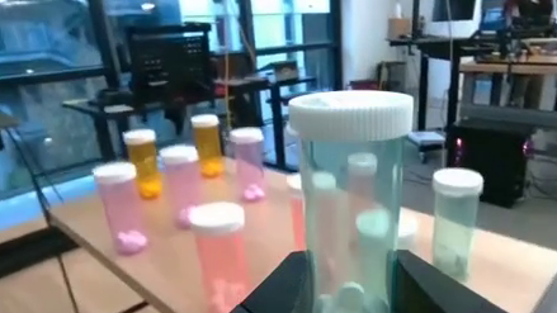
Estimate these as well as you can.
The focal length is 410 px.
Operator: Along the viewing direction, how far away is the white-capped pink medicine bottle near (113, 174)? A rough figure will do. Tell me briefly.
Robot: The depth is 27 cm.
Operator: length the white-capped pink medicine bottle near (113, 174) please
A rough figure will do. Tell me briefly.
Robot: My estimate is 7 cm.
